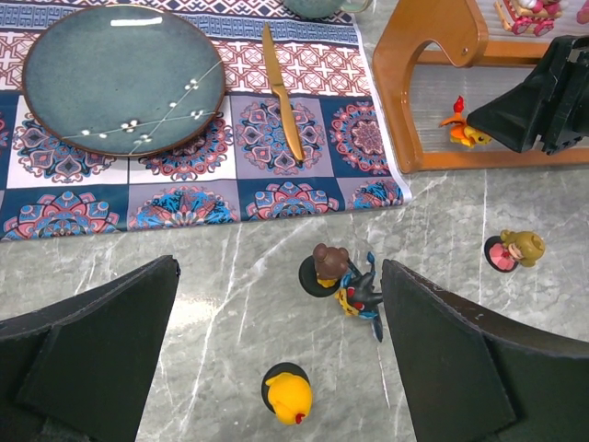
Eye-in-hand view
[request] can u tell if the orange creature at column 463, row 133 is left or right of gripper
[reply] right
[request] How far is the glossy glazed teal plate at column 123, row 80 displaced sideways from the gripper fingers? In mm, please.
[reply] left 196
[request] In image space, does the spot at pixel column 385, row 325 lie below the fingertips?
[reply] yes
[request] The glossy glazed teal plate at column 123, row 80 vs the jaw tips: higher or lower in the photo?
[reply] higher
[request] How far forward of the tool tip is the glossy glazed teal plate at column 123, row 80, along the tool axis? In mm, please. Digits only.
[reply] 309
